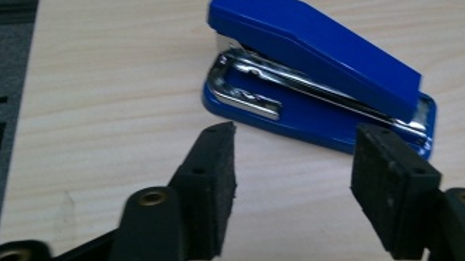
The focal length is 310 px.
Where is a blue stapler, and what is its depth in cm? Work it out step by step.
Pixel: (303, 82)
Edges: (218, 43), (434, 115)
Size in pixels = sqrt((434 - 218)^2 + (115 - 43)^2) = 228 px
True size: about 12.9 cm
Depth = focal length * true size / size in pixels = 310 * 12.9 / 228 = 17.5 cm
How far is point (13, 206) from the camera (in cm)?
15.5
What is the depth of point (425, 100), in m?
0.179
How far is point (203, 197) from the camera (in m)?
0.078
